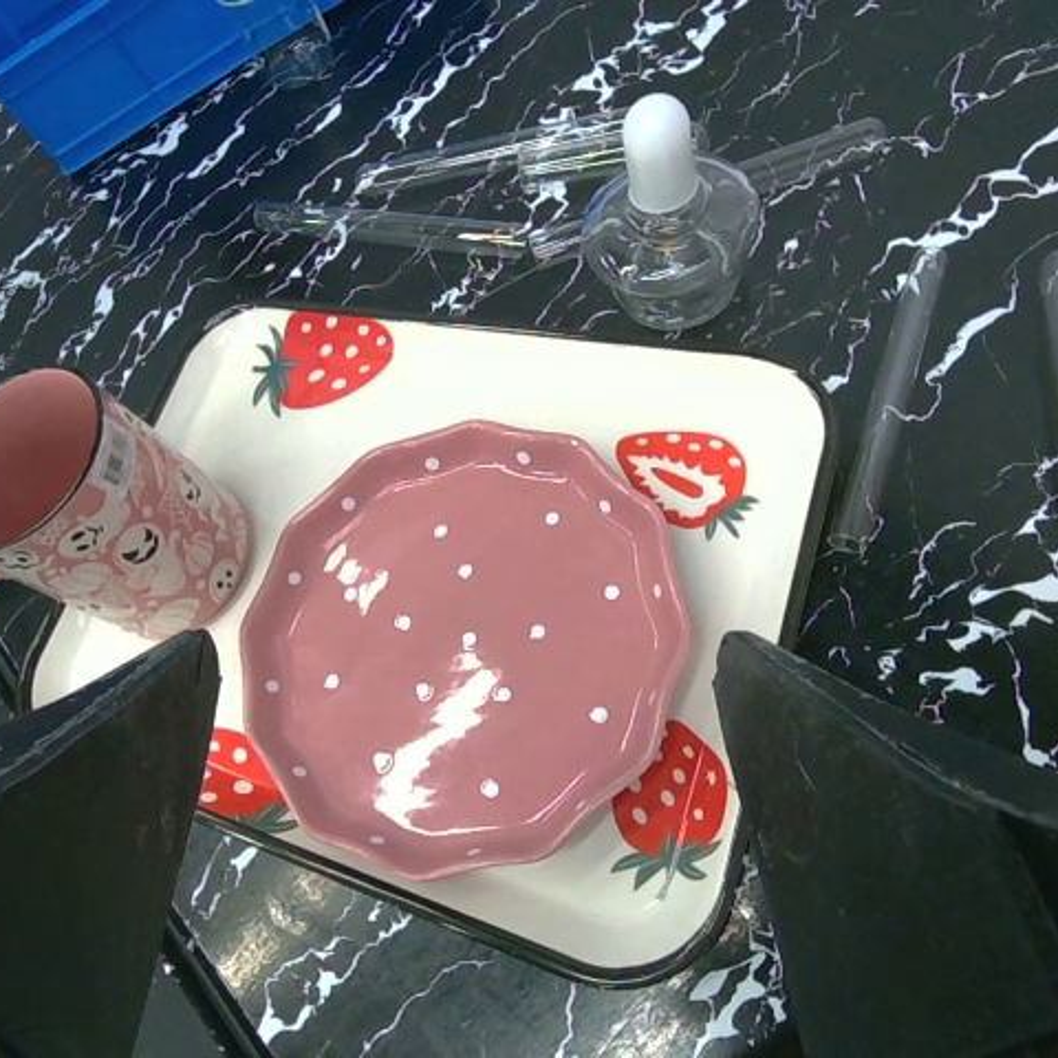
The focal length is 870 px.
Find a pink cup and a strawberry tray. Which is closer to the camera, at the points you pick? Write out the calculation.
Pink cup: at (56, 494), depth ≈ 32.7 cm
Strawberry tray: at (281, 395), depth ≈ 47.2 cm
Comparison: 32.7 < 47.2
Closer: pink cup
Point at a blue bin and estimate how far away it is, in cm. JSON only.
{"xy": [84, 71], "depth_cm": 56.2}
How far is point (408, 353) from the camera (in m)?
0.453
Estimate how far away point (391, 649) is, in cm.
37.9
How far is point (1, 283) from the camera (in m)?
0.600
